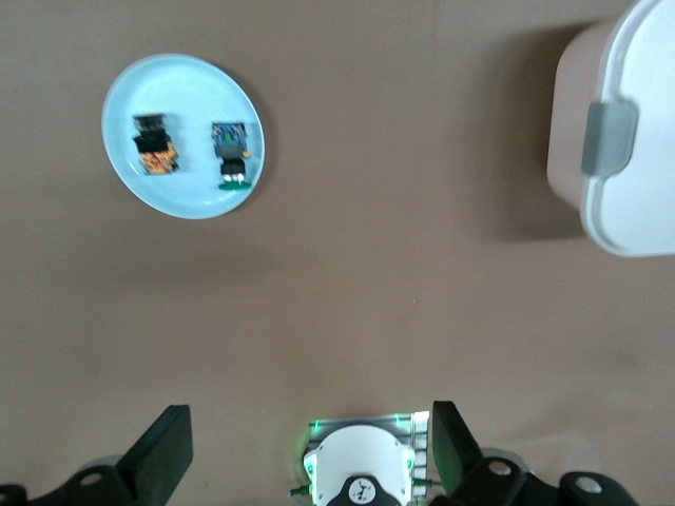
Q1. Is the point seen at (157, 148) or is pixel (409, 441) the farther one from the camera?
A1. pixel (409, 441)

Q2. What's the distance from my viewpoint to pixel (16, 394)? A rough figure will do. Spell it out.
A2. six hundred thirty-one millimetres

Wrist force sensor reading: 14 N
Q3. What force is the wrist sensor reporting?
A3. 14 N

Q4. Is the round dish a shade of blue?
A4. Yes, light blue.

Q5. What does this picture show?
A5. A robot gripper's dark fingers and a white device are over a brownish surface that holds a light blue plate with two small toy-like items and a pale lidded container with a grey clip.

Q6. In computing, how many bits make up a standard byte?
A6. Eight bits

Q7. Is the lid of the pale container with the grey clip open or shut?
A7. The lid is shut.

